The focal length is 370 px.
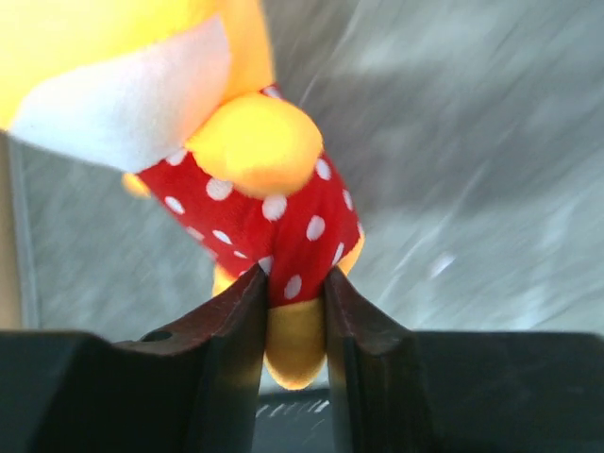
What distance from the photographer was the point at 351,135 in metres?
0.164

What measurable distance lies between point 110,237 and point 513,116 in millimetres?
228

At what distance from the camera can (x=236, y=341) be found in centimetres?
8.1

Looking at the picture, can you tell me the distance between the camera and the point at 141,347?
0.201 feet

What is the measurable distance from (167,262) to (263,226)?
0.455 feet

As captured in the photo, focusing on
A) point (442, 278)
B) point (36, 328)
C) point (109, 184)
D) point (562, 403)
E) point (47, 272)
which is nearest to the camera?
point (562, 403)

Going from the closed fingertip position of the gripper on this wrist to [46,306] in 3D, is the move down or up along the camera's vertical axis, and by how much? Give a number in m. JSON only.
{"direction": "down", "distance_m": 0.045}

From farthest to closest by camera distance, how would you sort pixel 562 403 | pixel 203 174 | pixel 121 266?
1. pixel 121 266
2. pixel 203 174
3. pixel 562 403

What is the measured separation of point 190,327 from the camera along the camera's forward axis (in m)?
0.081

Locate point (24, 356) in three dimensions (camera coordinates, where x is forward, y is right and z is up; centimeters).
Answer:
(3.3, -2.6, -1.2)

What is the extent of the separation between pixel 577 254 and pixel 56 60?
204 millimetres

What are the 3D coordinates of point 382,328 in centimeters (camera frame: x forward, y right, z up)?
(8.1, 1.6, -2.3)

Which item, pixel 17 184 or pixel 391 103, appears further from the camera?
pixel 17 184

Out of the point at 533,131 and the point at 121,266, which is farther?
the point at 121,266

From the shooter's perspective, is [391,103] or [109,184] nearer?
[391,103]

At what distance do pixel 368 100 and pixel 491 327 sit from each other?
135mm

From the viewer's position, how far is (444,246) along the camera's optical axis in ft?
0.589

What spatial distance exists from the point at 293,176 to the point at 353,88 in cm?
6.5

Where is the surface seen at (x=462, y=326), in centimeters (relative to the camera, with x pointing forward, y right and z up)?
(20.0, 8.3, -5.5)

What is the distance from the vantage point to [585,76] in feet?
0.437

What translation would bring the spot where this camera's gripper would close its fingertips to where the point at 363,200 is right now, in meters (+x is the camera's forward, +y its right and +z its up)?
(0.029, 0.031, 0.030)

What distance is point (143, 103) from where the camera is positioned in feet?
0.312

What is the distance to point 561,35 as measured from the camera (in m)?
0.129

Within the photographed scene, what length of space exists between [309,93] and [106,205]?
0.141 metres

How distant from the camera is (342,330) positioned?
80 millimetres

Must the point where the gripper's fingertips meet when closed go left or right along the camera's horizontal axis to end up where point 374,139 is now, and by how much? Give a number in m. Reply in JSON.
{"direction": "right", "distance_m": 0.034}

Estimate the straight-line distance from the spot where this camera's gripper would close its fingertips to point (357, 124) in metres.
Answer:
0.068
